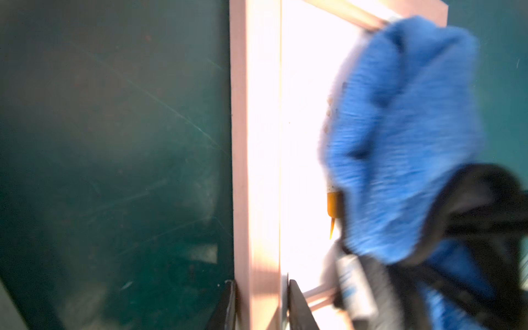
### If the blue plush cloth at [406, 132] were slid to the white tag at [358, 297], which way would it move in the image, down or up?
down

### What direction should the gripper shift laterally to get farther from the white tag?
left

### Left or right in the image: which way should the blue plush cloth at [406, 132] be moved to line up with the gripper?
left

